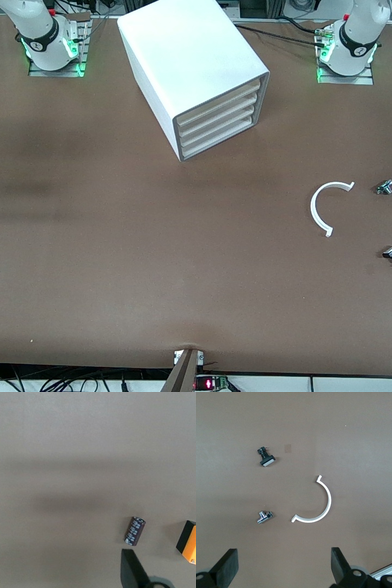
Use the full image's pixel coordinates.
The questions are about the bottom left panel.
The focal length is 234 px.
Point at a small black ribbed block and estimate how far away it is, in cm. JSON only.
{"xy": [134, 530], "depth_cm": 53.0}
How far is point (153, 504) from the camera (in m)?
0.545
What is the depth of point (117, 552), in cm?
56.5
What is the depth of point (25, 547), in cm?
55.8
